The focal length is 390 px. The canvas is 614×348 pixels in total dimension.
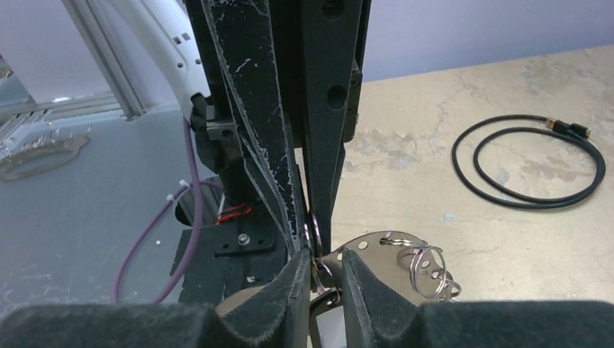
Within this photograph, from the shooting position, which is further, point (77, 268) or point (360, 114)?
point (360, 114)

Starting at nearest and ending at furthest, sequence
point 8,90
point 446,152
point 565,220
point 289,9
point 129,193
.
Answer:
1. point 289,9
2. point 565,220
3. point 446,152
4. point 129,193
5. point 8,90

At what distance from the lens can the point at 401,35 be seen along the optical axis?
0.652m

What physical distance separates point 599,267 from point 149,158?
1.933 feet

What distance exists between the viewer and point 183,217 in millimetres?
494

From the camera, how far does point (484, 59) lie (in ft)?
2.220

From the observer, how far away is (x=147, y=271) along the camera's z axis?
443 millimetres

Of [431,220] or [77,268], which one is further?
[77,268]

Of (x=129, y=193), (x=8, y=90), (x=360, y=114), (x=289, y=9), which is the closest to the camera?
(x=289, y=9)

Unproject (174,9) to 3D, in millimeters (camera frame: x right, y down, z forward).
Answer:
(-137, -171, 414)

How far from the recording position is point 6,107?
38.83 inches

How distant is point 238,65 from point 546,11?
689 mm

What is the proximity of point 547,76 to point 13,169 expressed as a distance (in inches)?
34.38

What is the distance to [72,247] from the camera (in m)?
0.496

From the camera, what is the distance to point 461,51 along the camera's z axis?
669mm

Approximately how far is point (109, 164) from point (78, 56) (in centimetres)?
35.9

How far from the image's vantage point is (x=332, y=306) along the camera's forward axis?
153mm

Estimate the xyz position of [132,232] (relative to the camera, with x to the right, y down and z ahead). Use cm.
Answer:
(-21.4, 7.2, 49.5)

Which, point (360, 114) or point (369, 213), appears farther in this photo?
point (360, 114)

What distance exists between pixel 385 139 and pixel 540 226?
0.232 m

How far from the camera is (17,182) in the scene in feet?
2.071

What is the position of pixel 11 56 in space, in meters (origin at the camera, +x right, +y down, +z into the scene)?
(-0.641, -0.255, 0.882)

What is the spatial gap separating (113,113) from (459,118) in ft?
2.029
